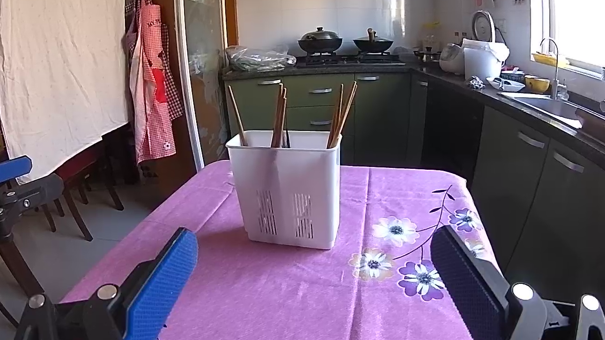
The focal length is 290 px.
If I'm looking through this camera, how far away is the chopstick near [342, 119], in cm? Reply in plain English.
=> The chopstick near [342, 119] has a depth from the camera of 35.3 cm.
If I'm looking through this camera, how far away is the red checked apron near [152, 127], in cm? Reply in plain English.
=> The red checked apron near [152, 127] has a depth from the camera of 124.7 cm.
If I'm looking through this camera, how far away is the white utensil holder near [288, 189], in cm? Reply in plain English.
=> The white utensil holder near [288, 189] has a depth from the camera of 36.3 cm.
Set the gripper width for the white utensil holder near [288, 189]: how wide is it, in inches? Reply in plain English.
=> The real width of the white utensil holder near [288, 189] is roughly 5.5 in.
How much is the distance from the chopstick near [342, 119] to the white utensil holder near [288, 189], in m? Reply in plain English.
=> The distance of the chopstick near [342, 119] from the white utensil holder near [288, 189] is about 0.111 m.
